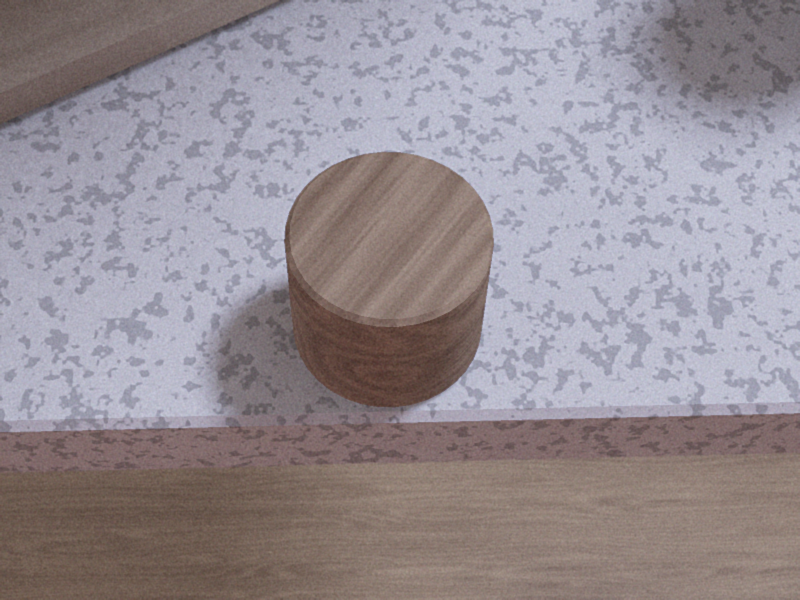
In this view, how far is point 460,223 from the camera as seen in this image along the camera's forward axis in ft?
0.963

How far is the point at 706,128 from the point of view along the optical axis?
0.359 m

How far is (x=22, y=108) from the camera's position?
35.2 cm

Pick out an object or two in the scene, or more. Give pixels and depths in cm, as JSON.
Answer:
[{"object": "cylinder", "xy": [388, 277], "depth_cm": 28.6}]

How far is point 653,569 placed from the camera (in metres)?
1.276

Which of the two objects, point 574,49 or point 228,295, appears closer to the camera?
point 228,295

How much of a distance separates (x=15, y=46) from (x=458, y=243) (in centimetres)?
13.9

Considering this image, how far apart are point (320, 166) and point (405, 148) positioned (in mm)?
23

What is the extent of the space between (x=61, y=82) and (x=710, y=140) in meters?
0.171

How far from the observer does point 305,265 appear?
0.287m

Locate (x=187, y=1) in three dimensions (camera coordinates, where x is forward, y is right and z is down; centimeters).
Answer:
(36.0, -5.7, -8.0)

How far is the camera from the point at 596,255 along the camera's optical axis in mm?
338

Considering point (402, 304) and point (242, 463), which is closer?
point (402, 304)

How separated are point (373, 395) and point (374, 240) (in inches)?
1.54

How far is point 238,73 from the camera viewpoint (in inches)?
14.40

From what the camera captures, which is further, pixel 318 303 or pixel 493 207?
pixel 493 207

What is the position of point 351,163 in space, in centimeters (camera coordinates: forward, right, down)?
(30.1, -1.1, -3.0)

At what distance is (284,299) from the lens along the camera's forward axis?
0.330 m
